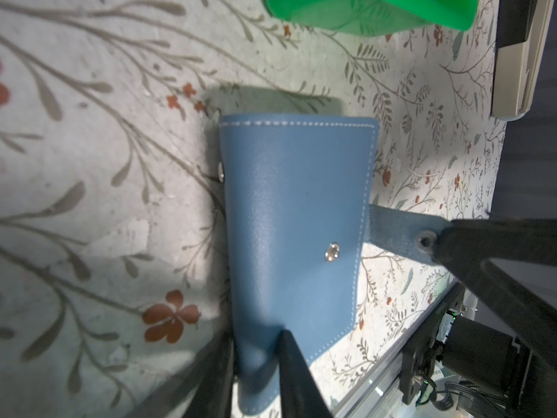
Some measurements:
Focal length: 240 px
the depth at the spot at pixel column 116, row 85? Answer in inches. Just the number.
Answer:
2.3
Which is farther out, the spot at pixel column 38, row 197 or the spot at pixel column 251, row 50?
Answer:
spot at pixel column 251, row 50
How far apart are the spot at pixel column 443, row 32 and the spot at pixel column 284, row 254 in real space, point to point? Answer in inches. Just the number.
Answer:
8.8
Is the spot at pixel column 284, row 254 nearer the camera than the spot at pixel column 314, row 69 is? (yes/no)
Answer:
yes
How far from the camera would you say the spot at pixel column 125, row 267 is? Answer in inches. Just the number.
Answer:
2.6
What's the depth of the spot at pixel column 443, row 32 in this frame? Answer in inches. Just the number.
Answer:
7.9
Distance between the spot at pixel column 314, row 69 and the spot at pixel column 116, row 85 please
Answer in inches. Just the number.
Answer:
3.2
